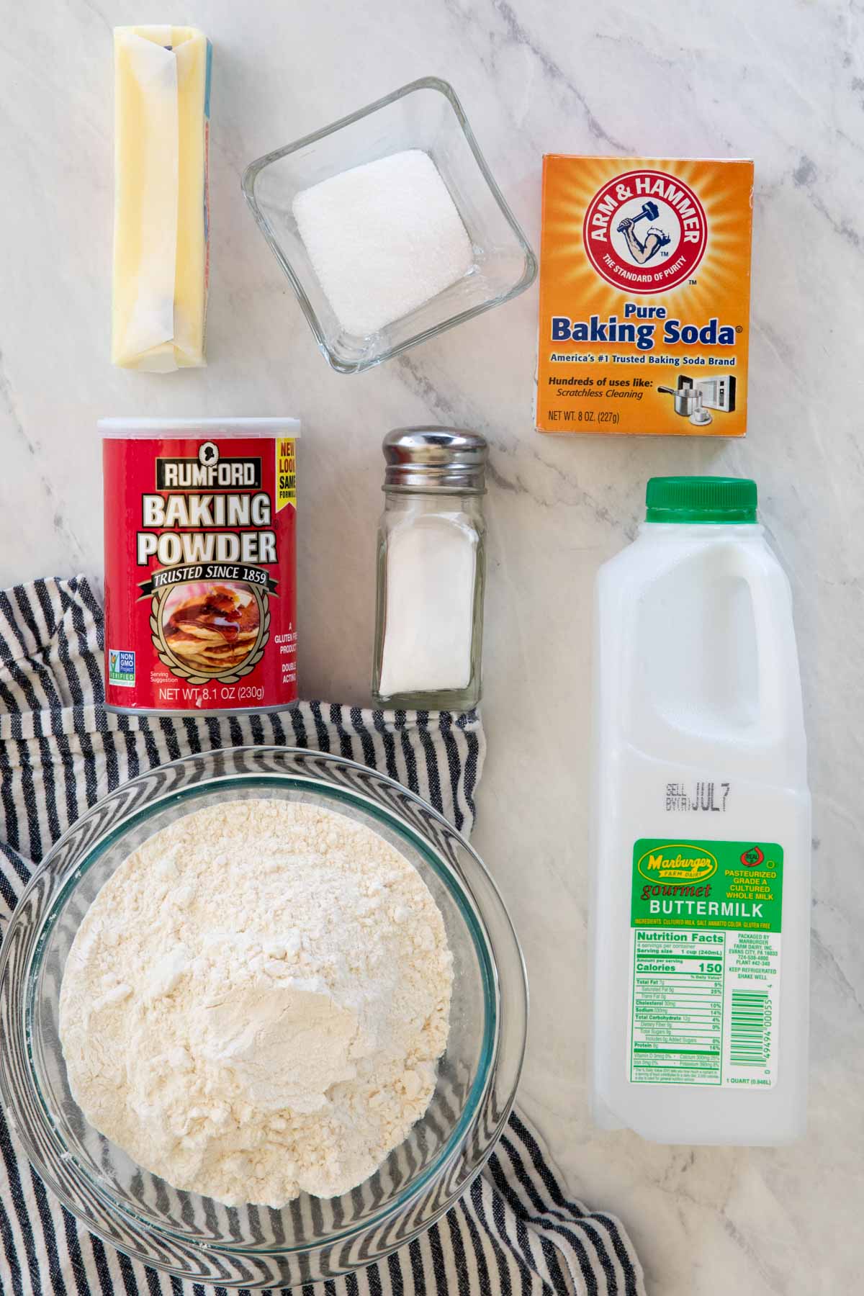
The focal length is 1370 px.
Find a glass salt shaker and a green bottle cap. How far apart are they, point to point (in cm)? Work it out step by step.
Glass salt shaker: pixel (432, 569), depth ≈ 48.5 cm
Green bottle cap: pixel (701, 499), depth ≈ 47.0 cm
Offset across the image ≈ 9.5 cm
Depth offset = 48.5 − 47.0 = 1.5 cm
Distance = √(offset across the image² + depth offset²) = √(9.5² + 1.5²) = 9.6 cm
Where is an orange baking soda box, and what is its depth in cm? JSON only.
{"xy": [645, 297], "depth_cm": 49.0}
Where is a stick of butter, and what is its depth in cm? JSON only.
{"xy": [160, 196], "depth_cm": 48.7}
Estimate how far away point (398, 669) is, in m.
0.49
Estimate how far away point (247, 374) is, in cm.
51.3
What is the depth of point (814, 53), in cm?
50.5
